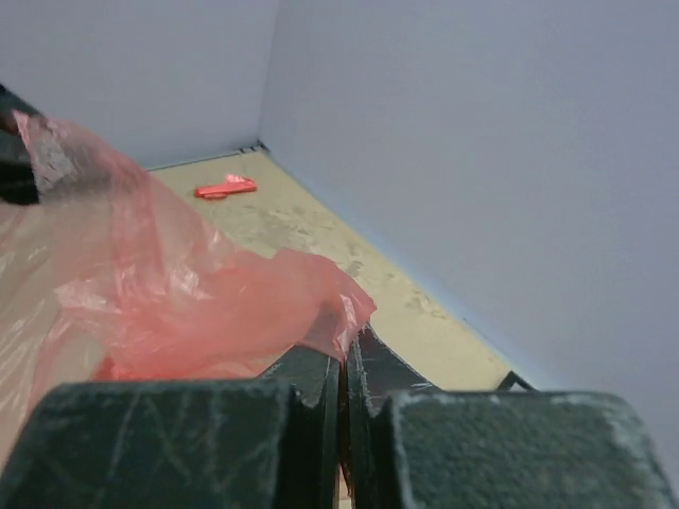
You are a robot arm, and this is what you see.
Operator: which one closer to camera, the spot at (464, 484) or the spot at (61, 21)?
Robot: the spot at (464, 484)
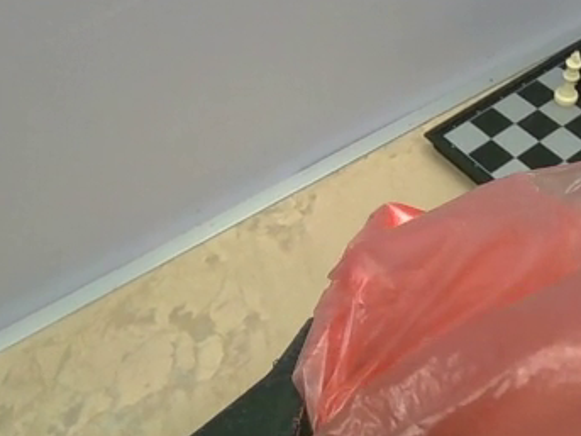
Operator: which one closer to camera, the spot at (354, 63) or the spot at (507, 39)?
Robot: the spot at (354, 63)
